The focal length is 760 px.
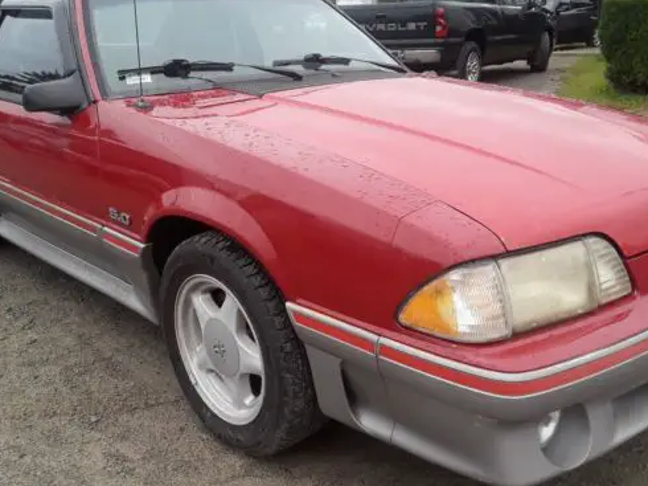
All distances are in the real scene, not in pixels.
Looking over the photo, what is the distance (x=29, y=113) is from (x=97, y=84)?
49 centimetres

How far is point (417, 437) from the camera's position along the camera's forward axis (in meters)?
1.98

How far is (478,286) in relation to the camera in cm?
179

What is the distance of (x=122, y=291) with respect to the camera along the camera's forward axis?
3059 millimetres

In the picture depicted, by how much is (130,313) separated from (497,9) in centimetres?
881

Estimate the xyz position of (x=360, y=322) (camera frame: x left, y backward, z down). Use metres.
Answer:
(-0.09, -1.96, 0.21)

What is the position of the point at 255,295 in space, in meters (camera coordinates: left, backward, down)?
(0.20, -2.24, 0.16)

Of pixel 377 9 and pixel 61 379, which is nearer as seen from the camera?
pixel 61 379

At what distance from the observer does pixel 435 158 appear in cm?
218

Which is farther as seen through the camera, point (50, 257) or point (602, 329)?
point (50, 257)

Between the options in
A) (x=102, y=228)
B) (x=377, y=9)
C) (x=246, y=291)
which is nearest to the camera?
(x=246, y=291)

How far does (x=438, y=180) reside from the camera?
201 centimetres

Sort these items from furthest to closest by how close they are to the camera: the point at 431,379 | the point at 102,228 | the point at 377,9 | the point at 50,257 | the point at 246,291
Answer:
1. the point at 377,9
2. the point at 50,257
3. the point at 102,228
4. the point at 246,291
5. the point at 431,379

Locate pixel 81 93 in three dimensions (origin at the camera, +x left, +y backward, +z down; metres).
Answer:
(0.92, -2.92, -0.57)

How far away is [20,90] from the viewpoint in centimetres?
349

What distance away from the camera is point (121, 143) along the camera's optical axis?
273 cm

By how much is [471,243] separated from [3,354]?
8.07 ft

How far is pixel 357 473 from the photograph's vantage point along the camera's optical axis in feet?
8.07

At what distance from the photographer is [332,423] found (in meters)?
2.70

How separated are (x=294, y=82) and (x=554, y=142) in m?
1.18

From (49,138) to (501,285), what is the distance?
6.95 feet

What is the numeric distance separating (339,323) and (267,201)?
42 centimetres

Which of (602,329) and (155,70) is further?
(155,70)
